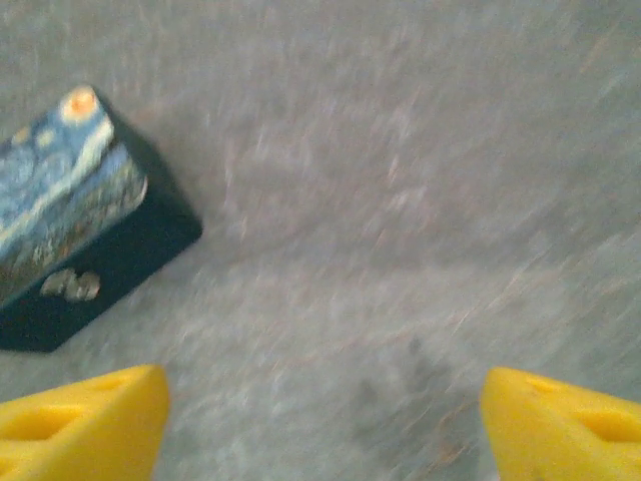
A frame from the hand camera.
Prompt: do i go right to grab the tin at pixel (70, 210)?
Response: no

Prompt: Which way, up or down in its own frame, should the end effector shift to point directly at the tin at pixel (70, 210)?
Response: down

